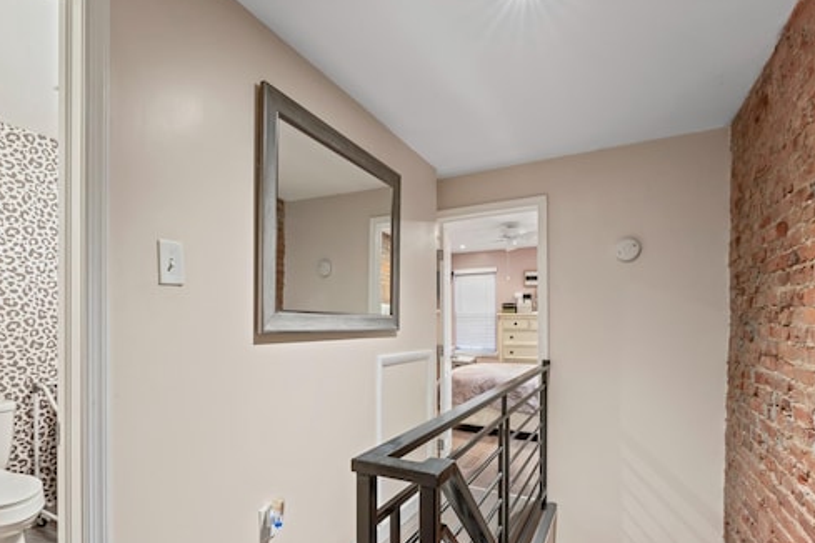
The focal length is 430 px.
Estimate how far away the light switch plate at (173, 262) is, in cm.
128.7
